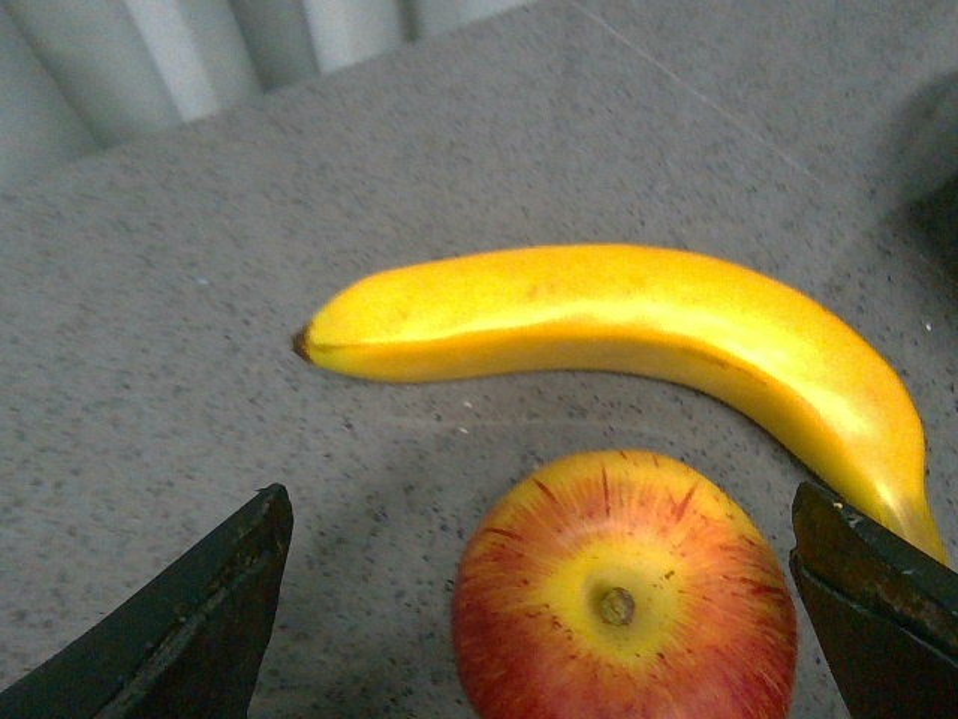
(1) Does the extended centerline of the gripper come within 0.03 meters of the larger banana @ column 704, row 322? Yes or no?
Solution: no
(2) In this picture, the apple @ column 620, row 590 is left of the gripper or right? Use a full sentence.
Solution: Compared with the jaws, the apple @ column 620, row 590 is off to the right.
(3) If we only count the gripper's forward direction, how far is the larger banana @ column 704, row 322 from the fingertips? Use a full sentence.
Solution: In the pointing direction, the distance still to close between the jaws and the larger banana @ column 704, row 322 is 79 millimeters.
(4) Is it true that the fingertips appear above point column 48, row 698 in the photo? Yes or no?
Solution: Yes.
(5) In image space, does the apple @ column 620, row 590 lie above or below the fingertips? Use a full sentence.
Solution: The apple @ column 620, row 590 appears below the fingertips in the photo.
